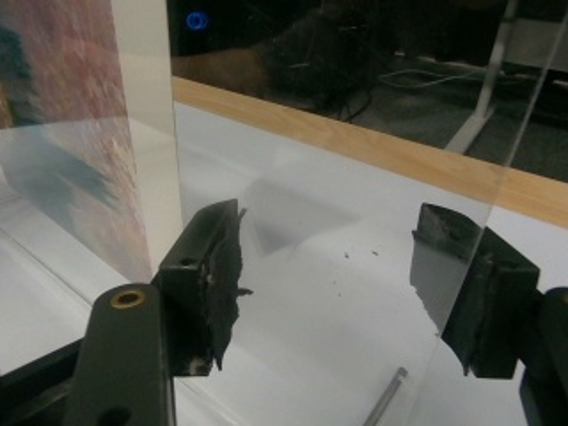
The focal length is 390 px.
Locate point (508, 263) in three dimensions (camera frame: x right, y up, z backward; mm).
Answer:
(43, -10, -72)

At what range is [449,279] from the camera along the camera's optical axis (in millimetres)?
75

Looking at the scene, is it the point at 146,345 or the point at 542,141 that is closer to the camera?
the point at 146,345

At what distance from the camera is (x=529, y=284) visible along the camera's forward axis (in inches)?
2.79

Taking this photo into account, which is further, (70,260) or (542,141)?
(542,141)

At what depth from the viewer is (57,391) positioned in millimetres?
64

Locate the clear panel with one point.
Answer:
[341,141]

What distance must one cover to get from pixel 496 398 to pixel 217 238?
0.183 metres

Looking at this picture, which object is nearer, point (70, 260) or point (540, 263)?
point (540, 263)

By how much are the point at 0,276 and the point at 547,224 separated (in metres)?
0.391

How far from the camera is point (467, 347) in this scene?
0.079 m

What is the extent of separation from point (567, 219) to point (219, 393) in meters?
0.294

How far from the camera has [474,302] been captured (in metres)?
0.077

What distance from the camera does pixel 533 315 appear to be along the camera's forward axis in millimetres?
70

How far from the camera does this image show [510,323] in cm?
7.3

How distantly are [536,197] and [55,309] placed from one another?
377 millimetres

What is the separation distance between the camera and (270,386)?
203 millimetres

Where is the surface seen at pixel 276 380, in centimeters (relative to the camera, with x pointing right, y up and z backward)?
(-0.4, -8.9, -20.5)
